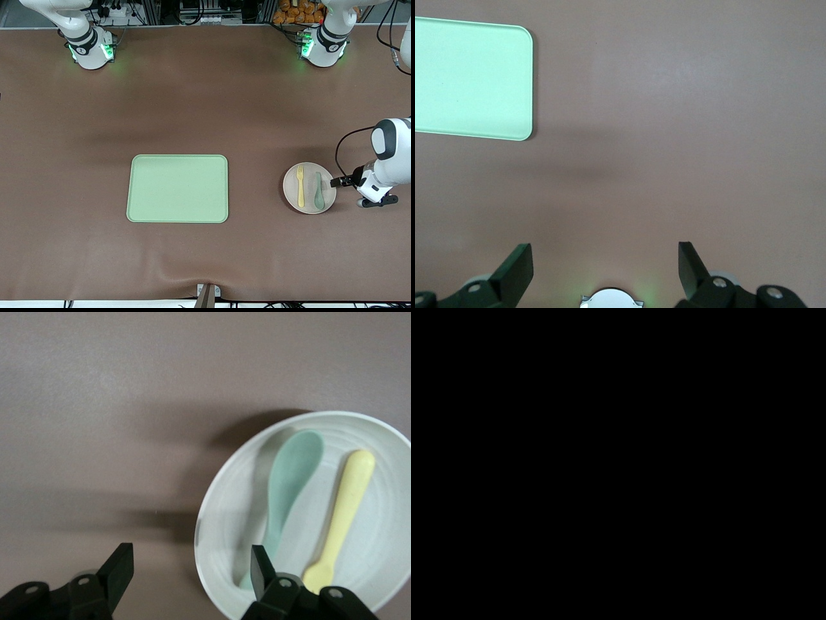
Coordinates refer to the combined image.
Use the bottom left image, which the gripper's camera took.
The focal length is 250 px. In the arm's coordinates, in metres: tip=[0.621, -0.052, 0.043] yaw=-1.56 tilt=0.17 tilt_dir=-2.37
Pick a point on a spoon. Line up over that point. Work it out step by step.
Spoon: at (289, 478)
Spot straight below the gripper: (188, 530)
Gap right in the picture ≈ 0.079 m
Gap up in the picture ≈ 0.046 m
Picture right, in the arm's axes = (cos(yaw), sin(yaw)) = (cos(-1.56), sin(-1.56)) = (0.011, -1.000)
Picture up, in the arm's axes = (-sin(yaw), cos(yaw)) = (1.000, 0.011)
Move = gap right × picture right + gap up × picture up = 0.079 × (0.011, -1.000) + 0.046 × (1.000, 0.011) = (0.047, -0.078) m
Target = tip + move = (0.621, -0.052) + (0.047, -0.078) = (0.668, -0.130) m
Distance to move = √(0.047² + (-0.078)²) = 0.091 m
Lined up to begin with (within 0.02 m)? 0.091 ≥ 0.02, so no
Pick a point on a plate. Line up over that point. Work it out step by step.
Plate: at (212, 504)
Spot straight below the gripper: (188, 530)
Gap right in the picture ≈ 0.019 m
Gap up in the picture ≈ 0.027 m
Picture right, in the arm's axes = (cos(yaw), sin(yaw)) = (cos(-1.56), sin(-1.56)) = (0.011, -1.000)
Picture up, in the arm's axes = (-sin(yaw), cos(yaw)) = (1.000, 0.011)
Move = gap right × picture right + gap up × picture up = 0.019 × (0.011, -1.000) + 0.027 × (1.000, 0.011) = (0.027, -0.019) m
Target = tip + move = (0.621, -0.052) + (0.027, -0.019) = (0.648, -0.071) m
Distance to move = √(0.027² + (-0.019)²) = 0.033 m
Lined up to begin with (within 0.02 m)? 0.033 ≥ 0.02, so no
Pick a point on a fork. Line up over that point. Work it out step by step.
Fork: at (346, 504)
Spot straight below the gripper: (188, 530)
Gap right in the picture ≈ 0.134 m
Gap up in the picture ≈ 0.020 m
Picture right, in the arm's axes = (cos(yaw), sin(yaw)) = (cos(-1.56), sin(-1.56)) = (0.011, -1.000)
Picture up, in the arm's axes = (-sin(yaw), cos(yaw)) = (1.000, 0.011)
Move = gap right × picture right + gap up × picture up = 0.134 × (0.011, -1.000) + 0.020 × (1.000, 0.011) = (0.021, -0.134) m
Target = tip + move = (0.621, -0.052) + (0.021, -0.134) = (0.642, -0.186) m
Distance to move = √(0.021² + (-0.134)²) = 0.136 m
Lined up to begin with (within 0.02 m)? 0.136 ≥ 0.02, so no
